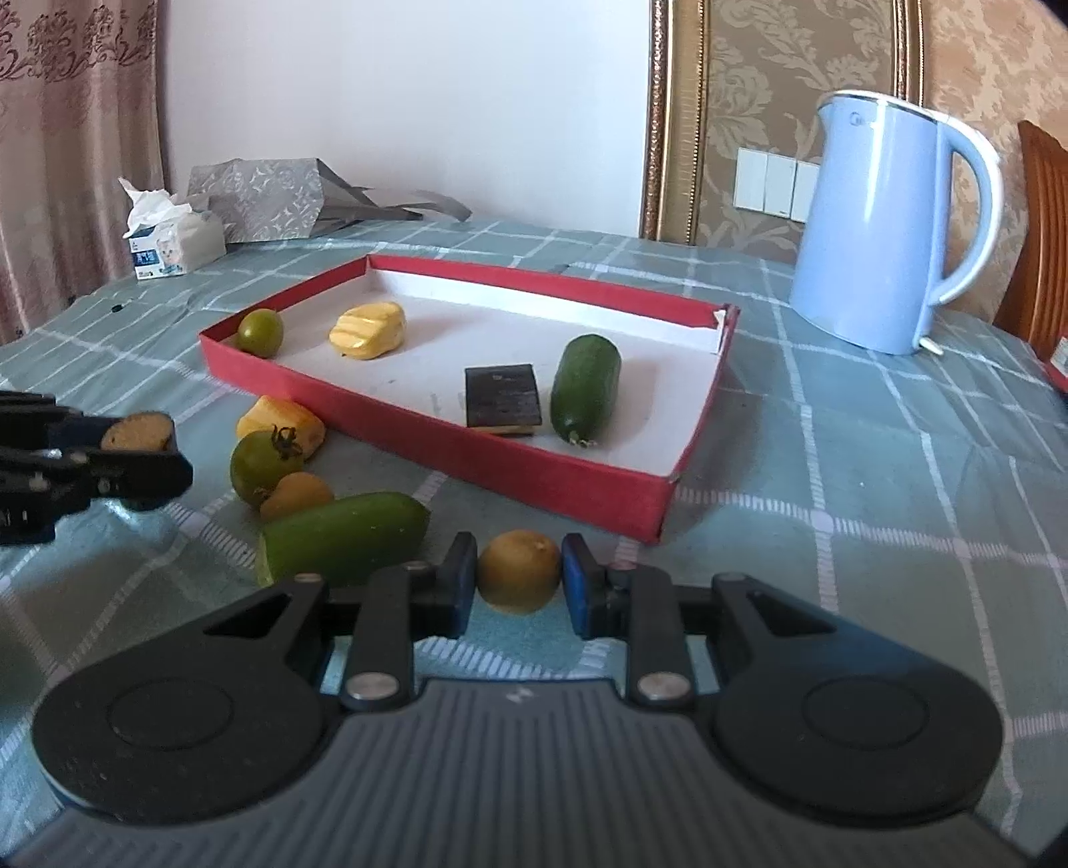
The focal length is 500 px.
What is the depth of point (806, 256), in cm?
40.1
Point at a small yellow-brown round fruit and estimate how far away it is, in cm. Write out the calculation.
Pixel: (519, 569)
Edges: (518, 529), (518, 613)
Span in pixels = 613 - 529 = 84 px
Physical span ≈ 2.2 cm
Distance from the camera = focal length * physical span / span in pixels = 500 * 2.2 / 84 = 13.1 cm
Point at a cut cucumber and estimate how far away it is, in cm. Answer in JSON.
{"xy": [344, 535], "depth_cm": 15.8}
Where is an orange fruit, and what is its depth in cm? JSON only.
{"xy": [296, 496], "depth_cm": 17.6}
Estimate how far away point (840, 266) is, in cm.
35.8
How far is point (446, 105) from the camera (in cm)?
74.4
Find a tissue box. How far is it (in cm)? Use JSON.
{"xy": [175, 244], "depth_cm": 52.4}
